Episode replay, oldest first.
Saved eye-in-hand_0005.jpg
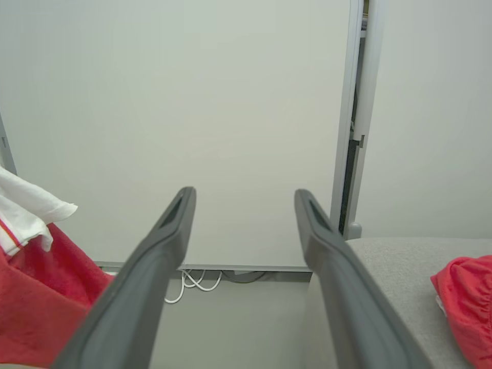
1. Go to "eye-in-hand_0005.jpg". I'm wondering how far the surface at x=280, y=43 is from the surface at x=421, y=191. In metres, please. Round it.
0.56
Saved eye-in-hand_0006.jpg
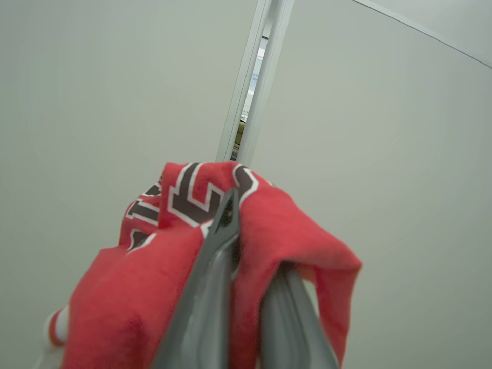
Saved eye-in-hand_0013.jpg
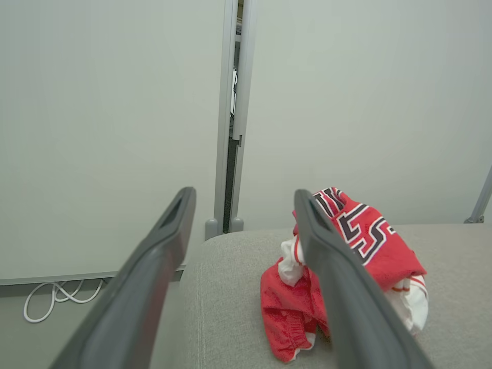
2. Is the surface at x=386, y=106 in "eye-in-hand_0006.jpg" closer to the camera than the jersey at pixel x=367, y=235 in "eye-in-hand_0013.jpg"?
nope
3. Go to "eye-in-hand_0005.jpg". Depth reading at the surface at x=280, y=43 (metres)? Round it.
0.60
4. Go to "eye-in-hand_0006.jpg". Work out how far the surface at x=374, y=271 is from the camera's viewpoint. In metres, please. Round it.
0.67
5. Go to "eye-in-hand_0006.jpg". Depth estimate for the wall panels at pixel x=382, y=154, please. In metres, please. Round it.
0.65
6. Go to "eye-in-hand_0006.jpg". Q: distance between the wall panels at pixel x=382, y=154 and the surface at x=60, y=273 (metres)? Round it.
0.79
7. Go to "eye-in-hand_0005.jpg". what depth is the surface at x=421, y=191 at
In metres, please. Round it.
0.70
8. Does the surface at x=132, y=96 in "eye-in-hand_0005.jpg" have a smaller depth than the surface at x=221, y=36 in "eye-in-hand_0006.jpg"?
nope
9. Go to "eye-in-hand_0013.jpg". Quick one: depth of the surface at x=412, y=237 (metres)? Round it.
0.52
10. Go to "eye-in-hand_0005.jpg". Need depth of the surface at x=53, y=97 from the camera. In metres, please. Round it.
0.68
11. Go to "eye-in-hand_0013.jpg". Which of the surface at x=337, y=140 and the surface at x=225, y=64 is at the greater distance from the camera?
surface at x=337, y=140
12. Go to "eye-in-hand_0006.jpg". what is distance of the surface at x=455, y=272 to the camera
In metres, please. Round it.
0.73
